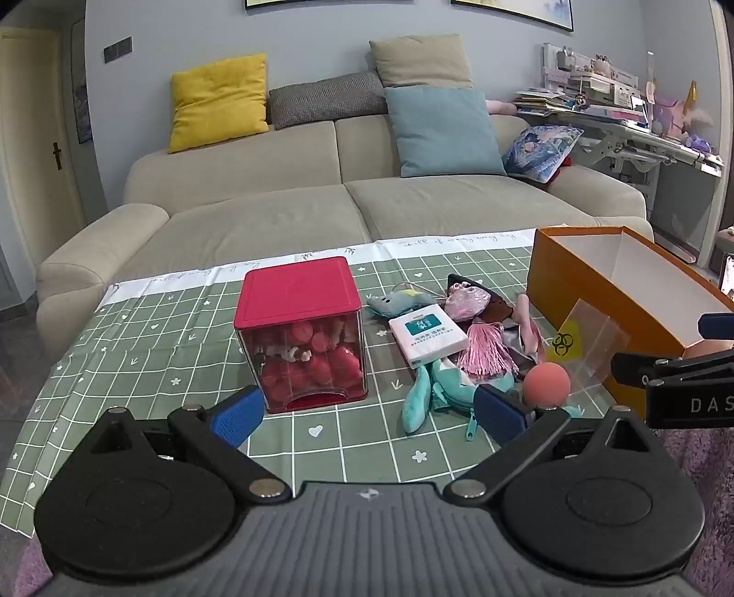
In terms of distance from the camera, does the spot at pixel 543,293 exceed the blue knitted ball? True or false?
Not in view
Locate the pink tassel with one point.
484,352
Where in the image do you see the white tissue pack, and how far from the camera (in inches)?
429,338, 14.6 inches
